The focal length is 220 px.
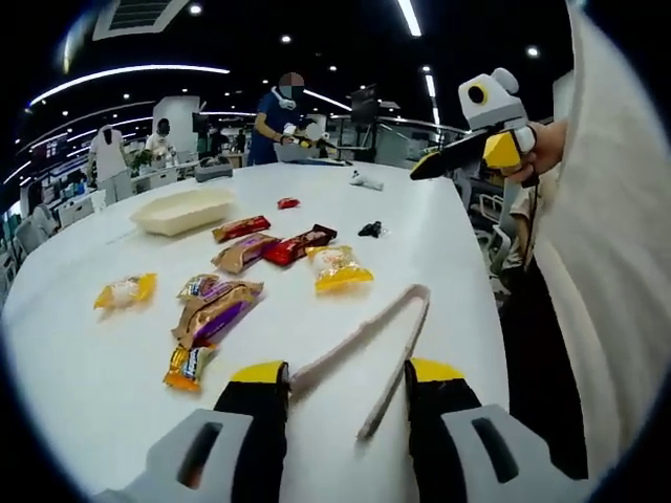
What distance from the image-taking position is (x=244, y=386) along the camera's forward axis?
0.239 ft

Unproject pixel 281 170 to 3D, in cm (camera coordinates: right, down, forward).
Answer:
(-30.0, -43.8, 100.9)

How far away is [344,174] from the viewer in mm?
914

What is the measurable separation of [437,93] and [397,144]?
5.700ft

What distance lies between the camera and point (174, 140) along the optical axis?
352.8cm

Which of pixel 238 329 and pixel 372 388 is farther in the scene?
pixel 238 329

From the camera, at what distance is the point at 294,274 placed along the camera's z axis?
0.213 meters

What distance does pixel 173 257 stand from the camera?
22.0 centimetres

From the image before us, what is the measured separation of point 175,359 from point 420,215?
46.0cm

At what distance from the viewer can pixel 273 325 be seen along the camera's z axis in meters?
0.151

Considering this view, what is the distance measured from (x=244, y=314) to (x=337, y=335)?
7.3cm

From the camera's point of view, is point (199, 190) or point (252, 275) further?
point (199, 190)

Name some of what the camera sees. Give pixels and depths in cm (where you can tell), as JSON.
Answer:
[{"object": "beige container", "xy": [180, 211]}, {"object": "purple-brown packet", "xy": [215, 307], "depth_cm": 13.4}, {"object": "yellow packet", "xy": [340, 268], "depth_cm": 19.5}, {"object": "white table", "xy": [94, 399]}, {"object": "red packet", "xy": [297, 246], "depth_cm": 23.8}]

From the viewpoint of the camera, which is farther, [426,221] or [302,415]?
[426,221]

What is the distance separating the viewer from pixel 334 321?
0.530 ft

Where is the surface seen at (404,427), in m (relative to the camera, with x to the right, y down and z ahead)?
(0.033, 0.089, 0.089)

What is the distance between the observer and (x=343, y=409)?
0.327 feet

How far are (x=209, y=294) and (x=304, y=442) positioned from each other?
0.119 m
